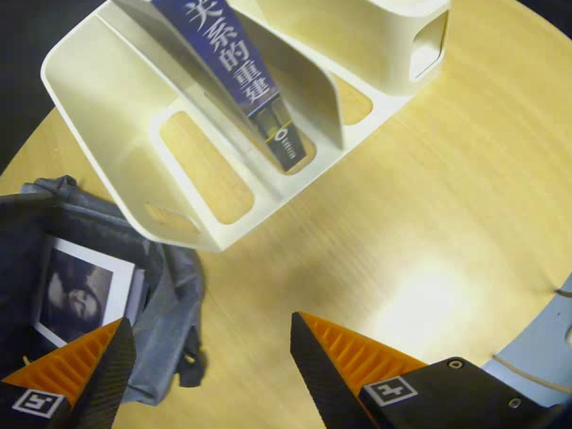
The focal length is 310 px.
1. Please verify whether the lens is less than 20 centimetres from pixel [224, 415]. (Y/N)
N
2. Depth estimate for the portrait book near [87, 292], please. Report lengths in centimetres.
Its depth is about 28.9 centimetres.
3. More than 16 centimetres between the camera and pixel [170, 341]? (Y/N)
Y
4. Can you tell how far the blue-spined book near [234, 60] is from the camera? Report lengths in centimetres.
Depth: 14.0 centimetres.
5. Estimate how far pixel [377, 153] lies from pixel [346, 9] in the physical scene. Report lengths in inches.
About 6.1 inches.
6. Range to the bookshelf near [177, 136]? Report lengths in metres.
That's 0.342 metres.
